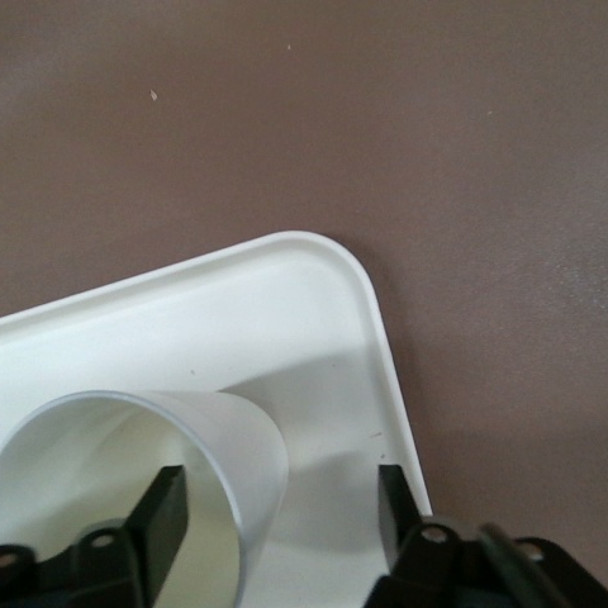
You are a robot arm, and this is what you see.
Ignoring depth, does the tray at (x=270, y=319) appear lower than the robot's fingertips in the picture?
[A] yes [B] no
[B] no
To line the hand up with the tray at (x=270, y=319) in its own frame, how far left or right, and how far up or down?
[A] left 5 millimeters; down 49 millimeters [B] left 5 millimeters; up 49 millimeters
[B] left 5 millimeters; up 49 millimeters
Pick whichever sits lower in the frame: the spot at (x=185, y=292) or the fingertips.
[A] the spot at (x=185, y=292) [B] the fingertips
[B] the fingertips
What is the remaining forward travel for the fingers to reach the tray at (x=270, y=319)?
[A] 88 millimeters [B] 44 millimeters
[B] 44 millimeters
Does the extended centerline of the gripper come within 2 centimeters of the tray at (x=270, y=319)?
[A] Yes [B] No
[B] No
